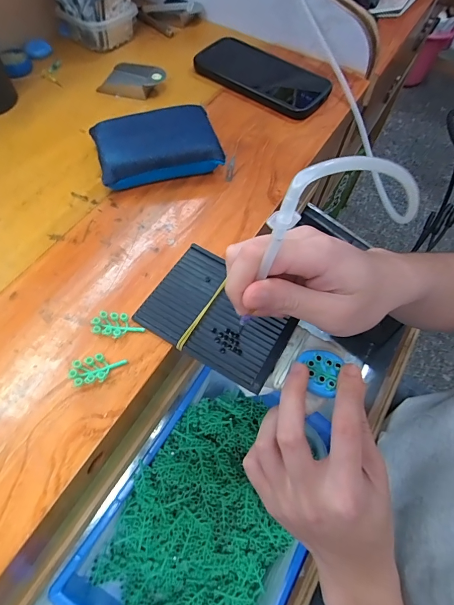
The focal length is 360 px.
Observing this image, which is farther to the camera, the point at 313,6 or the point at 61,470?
the point at 313,6

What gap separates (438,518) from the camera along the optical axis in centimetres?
29.6

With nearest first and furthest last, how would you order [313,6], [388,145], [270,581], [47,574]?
[47,574] → [270,581] → [313,6] → [388,145]

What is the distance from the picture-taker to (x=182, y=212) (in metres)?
0.326

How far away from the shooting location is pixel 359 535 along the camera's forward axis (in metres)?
0.215

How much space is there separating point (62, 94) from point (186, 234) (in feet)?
0.820

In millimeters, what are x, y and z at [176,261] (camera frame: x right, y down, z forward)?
(-42, -34, 296)

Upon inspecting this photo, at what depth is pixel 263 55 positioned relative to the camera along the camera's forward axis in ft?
1.476

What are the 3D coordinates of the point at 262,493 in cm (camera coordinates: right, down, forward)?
(2.4, 13.1, 24.5)

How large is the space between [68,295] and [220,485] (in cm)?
24.7

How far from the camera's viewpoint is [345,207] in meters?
1.502

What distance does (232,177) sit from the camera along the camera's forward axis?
1.152ft

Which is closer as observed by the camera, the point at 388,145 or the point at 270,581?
the point at 270,581

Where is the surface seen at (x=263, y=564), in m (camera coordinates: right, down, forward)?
(0.040, 0.286, 0.388)

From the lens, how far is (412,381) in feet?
1.759

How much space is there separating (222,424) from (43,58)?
49.4cm

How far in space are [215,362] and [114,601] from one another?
31.8 cm

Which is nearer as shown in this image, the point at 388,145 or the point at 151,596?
the point at 151,596

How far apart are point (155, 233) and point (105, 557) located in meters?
0.355

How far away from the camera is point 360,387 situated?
23.4 cm

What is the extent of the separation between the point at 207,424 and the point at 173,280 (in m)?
0.207

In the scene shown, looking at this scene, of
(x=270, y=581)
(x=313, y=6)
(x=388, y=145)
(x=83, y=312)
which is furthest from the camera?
(x=388, y=145)

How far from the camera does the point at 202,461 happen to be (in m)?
0.378
